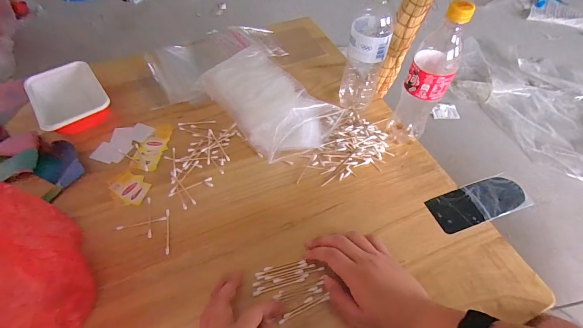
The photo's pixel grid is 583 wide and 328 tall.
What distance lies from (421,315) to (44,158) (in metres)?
0.607

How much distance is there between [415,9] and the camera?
16.77 inches

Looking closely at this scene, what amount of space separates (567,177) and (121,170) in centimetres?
141.2

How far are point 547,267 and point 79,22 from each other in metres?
2.275

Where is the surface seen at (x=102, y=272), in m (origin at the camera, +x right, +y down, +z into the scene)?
(-0.250, 0.144, 0.395)

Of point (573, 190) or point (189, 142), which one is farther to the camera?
point (573, 190)

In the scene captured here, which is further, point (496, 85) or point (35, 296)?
point (496, 85)

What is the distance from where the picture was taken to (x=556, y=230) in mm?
1008

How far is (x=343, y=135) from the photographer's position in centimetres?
53.6

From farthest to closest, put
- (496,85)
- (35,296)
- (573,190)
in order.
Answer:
(496,85), (573,190), (35,296)

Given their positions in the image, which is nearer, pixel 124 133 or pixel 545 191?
pixel 124 133

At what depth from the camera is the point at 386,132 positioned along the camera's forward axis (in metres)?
0.554

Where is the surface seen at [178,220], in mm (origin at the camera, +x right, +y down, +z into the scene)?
(-171, 84, 451)

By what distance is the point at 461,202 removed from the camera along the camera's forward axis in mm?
477

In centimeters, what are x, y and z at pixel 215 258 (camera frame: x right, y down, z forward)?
(-10.7, 13.3, 42.2)

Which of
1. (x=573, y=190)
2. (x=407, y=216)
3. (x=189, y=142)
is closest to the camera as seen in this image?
(x=407, y=216)

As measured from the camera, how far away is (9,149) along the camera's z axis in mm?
503

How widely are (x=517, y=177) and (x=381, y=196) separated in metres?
0.946

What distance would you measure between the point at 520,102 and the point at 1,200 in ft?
5.436

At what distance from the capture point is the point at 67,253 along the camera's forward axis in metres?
0.392

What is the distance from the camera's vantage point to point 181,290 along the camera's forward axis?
1.300 ft

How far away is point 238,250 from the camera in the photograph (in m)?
0.427

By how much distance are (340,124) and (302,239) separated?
0.753 ft
